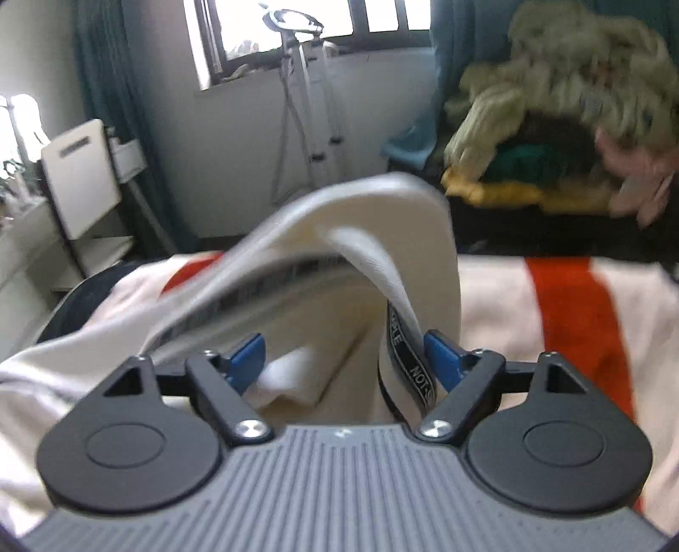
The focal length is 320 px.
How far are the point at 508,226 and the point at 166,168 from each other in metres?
1.689

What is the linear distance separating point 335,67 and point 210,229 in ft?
3.651

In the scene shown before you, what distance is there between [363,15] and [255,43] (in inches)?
21.31

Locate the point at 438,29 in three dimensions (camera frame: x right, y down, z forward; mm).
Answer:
(354, -910, 926)

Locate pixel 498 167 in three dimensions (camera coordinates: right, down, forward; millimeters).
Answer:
(451, -293, 829)

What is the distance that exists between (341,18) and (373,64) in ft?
1.106

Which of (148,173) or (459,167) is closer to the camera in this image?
(459,167)

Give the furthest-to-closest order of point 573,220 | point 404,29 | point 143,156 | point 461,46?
point 143,156 → point 404,29 → point 461,46 → point 573,220

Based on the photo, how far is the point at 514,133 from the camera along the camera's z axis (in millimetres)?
807

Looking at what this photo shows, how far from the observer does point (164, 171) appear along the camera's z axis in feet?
4.963

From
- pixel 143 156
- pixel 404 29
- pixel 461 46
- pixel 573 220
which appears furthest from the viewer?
pixel 143 156

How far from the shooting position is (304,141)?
1.279 m

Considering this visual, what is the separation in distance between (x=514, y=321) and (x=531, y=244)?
727mm

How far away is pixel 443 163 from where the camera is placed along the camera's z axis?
0.978 metres

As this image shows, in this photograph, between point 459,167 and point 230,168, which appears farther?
point 230,168

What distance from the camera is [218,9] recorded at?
1.104 meters

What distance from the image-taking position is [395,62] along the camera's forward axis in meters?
1.109

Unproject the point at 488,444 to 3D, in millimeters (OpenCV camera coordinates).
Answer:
(27, 35, 49)

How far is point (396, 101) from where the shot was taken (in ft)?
3.907

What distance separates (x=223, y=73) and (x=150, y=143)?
1.801 ft

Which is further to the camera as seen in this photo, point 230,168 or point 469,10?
point 230,168

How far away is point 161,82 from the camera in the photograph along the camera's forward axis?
1237 millimetres

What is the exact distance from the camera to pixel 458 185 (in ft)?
2.858
